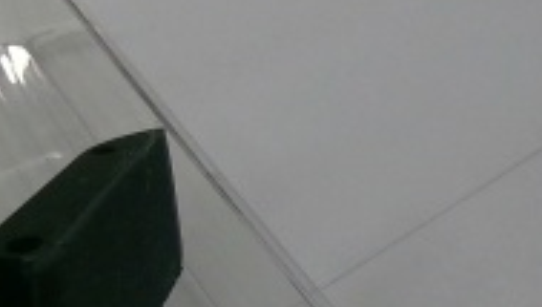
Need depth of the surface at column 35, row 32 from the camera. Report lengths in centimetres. 30.3 centimeters
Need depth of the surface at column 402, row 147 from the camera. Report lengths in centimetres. 25.1 centimeters
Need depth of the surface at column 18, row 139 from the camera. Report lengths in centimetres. 25.7 centimeters
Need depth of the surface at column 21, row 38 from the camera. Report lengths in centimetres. 30.0 centimeters
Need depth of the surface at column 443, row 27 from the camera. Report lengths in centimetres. 30.7 centimeters
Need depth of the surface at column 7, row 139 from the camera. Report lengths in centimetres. 25.7 centimeters
